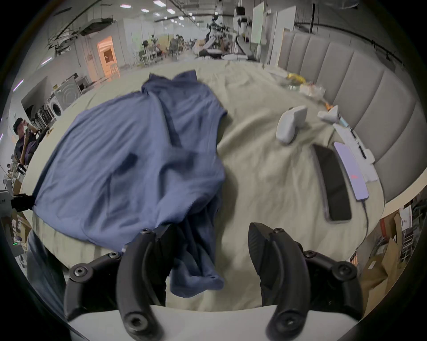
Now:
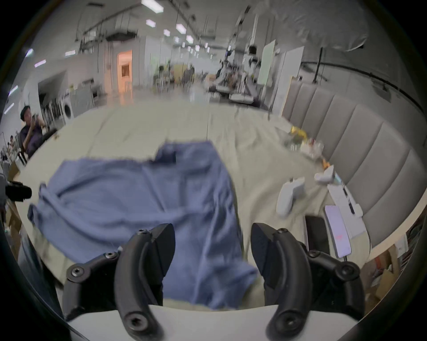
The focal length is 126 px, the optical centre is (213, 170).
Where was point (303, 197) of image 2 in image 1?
[307, 128]
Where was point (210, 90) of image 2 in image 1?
[201, 54]
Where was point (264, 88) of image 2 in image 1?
[259, 47]
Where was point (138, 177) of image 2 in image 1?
[121, 124]
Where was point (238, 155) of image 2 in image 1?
[228, 91]
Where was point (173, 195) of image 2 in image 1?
[155, 130]
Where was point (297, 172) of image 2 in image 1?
[297, 107]
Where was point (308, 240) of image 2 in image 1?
[321, 172]
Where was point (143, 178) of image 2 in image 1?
[126, 124]
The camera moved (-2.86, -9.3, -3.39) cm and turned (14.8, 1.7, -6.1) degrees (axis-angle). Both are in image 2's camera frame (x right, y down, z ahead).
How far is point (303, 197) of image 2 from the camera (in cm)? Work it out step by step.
Match in image 1: (307, 128)
Lens distortion: too large to triangulate
Depth ≈ 31.3 cm
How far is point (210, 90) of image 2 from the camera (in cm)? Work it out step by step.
Match in image 1: (201, 54)
Lens distortion: too large to triangulate
Depth ≈ 327.2 cm
